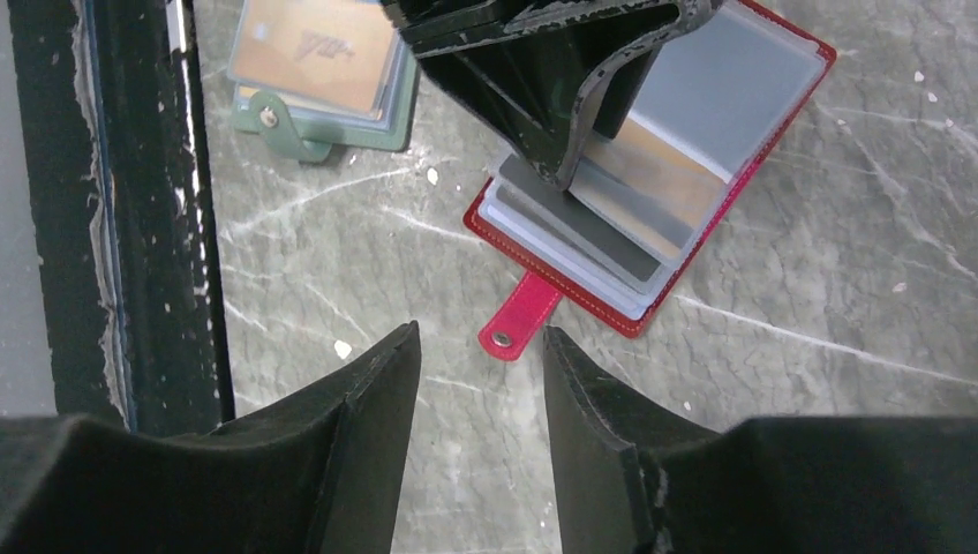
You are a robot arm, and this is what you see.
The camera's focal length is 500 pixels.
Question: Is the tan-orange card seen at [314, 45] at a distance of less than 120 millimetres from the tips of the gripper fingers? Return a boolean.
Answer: false

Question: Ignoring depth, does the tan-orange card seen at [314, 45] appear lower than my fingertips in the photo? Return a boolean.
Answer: false

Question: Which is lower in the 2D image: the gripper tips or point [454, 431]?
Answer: point [454, 431]

